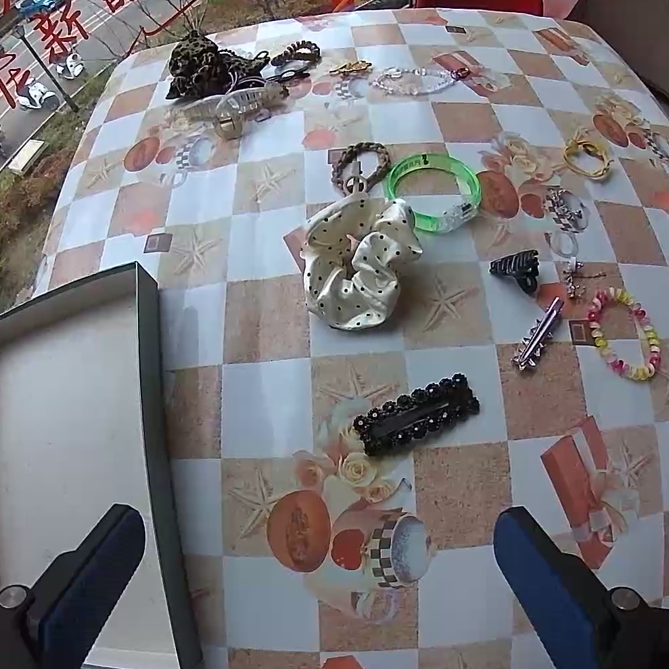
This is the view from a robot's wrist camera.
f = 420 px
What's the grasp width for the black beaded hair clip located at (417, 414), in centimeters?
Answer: Approximately 3.1 centimeters.
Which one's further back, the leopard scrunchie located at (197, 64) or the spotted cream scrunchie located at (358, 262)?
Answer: The leopard scrunchie.
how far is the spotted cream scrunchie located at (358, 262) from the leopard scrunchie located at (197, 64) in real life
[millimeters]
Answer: Approximately 345 millimeters.
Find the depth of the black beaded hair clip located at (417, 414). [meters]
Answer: Approximately 0.265 meters.
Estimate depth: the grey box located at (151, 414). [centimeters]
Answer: Approximately 26.7 centimeters.
